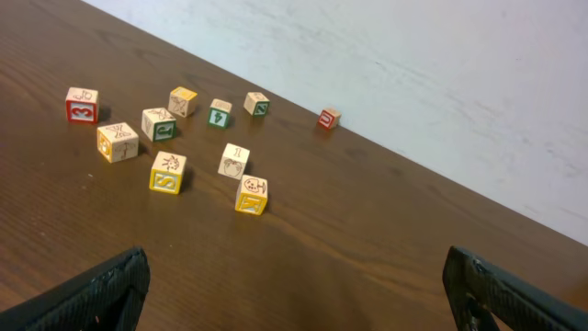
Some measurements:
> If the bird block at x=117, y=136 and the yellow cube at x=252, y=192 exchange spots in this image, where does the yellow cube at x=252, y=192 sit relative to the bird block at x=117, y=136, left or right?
left
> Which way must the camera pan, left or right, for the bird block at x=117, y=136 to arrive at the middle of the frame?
left
